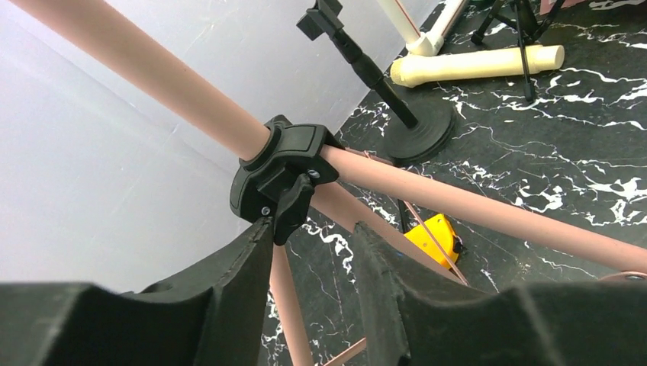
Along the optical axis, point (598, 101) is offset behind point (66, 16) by nine inches.
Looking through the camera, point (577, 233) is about six inches away.
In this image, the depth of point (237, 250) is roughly four inches.
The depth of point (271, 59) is twenty-one inches.
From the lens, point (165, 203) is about twenty-two inches away.
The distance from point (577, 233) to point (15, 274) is twenty-eight inches.
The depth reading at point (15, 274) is twenty inches.
